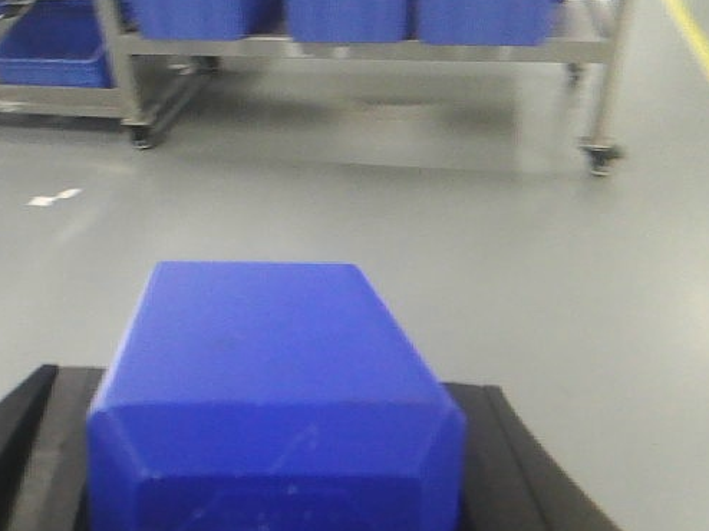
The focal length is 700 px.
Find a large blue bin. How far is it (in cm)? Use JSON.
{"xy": [274, 435], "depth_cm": 8.7}
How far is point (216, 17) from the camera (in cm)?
201.4
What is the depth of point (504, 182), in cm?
205.2
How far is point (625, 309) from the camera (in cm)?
159.8
